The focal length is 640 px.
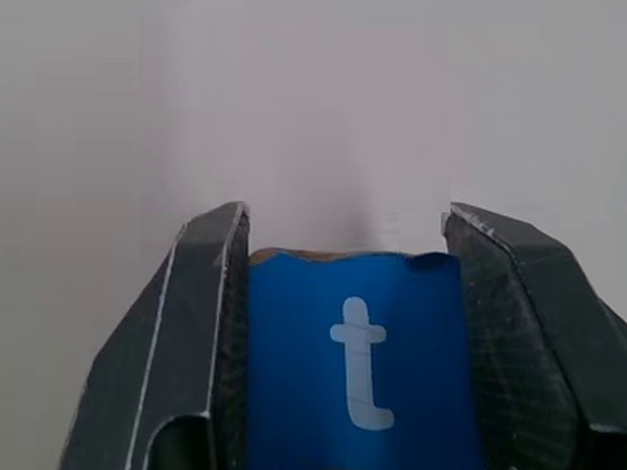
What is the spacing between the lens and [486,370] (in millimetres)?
84

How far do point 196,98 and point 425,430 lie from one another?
0.083 meters

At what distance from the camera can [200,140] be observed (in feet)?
0.434

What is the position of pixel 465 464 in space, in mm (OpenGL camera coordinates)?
(19, -29, -86)

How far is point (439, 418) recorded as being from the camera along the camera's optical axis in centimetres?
8.6

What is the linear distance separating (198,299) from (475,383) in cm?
3.9

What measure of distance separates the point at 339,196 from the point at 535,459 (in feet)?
0.240

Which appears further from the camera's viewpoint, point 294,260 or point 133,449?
point 294,260

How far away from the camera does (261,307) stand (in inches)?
3.61

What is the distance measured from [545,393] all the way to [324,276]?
0.035 meters

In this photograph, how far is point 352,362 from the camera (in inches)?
3.39

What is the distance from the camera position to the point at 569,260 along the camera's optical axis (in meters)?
0.079

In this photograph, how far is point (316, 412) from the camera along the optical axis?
8.4 cm

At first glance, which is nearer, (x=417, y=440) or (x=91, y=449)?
(x=91, y=449)

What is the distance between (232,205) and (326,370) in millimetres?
33

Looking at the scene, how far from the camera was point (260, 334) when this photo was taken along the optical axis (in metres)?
0.090

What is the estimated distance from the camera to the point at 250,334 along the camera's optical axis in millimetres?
89

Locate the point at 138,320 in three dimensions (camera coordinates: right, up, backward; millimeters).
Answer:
(-19, -9, -70)

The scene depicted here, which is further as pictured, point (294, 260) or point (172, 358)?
point (294, 260)

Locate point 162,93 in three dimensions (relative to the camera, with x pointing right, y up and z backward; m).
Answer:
(-0.033, 0.031, -0.134)

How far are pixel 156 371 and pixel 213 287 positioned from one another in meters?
0.014
